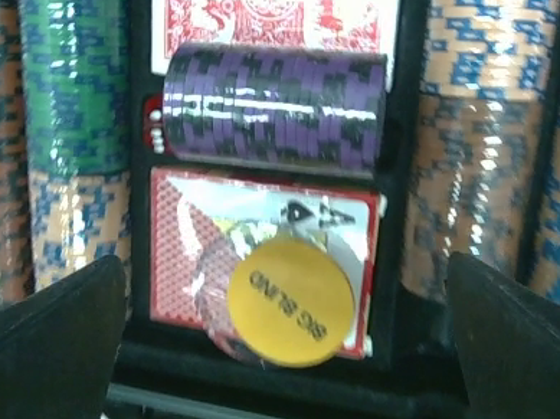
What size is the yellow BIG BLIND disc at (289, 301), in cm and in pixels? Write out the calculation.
Actual span: about 4.8 cm
Opposite edges: (245, 258), (337, 349)
Span in pixels = sqrt((337 - 245)^2 + (349 - 258)^2) = 129 px
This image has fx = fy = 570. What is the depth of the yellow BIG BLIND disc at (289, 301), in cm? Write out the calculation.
Distance from the camera = focal length * actual span / span in pixels = 570 * 4.8 / 129 = 21.2 cm
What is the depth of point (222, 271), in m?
0.218
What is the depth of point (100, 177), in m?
0.214
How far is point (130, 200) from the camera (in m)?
0.229
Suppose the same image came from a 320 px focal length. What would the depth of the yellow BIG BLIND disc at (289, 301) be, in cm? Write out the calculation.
Distance from the camera = focal length * actual span / span in pixels = 320 * 4.8 / 129 = 11.9 cm
